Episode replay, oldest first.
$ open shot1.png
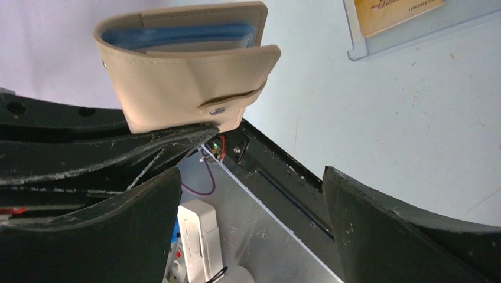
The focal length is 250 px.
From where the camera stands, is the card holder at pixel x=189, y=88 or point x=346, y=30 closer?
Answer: the card holder at pixel x=189, y=88
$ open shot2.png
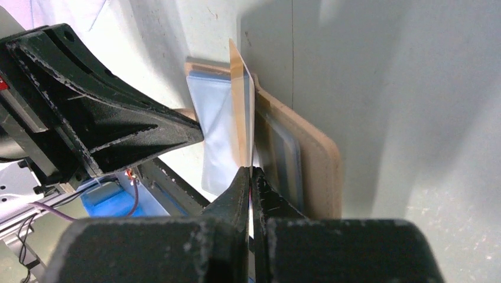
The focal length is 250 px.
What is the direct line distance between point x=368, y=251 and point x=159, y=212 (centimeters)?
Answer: The distance is about 54.8 cm.
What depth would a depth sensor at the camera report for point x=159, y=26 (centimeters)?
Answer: It's about 19.6 cm away.
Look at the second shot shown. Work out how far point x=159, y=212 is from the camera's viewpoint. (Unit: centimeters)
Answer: About 52.3 cm.
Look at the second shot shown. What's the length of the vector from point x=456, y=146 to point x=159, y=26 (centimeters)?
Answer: Close to 20.1 cm.
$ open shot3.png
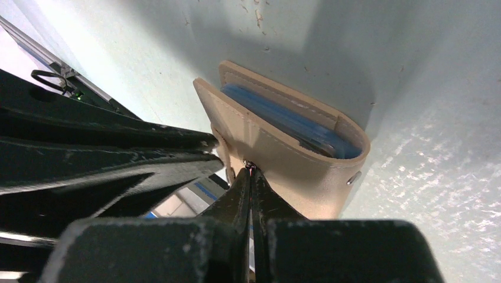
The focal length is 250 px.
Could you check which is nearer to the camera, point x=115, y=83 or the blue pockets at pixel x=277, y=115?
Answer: Closer: the blue pockets at pixel x=277, y=115
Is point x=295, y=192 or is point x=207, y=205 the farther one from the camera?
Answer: Point x=207, y=205 is the more distant one.
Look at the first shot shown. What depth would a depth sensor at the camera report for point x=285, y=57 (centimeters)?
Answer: About 42.5 cm.
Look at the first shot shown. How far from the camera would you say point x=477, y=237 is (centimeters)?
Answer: It's 4.7 cm away.
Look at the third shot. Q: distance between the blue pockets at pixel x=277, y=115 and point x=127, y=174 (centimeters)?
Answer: About 7.1 cm apart.
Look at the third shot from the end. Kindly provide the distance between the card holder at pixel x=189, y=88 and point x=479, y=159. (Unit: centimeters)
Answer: Around 33.8 cm, point to point.
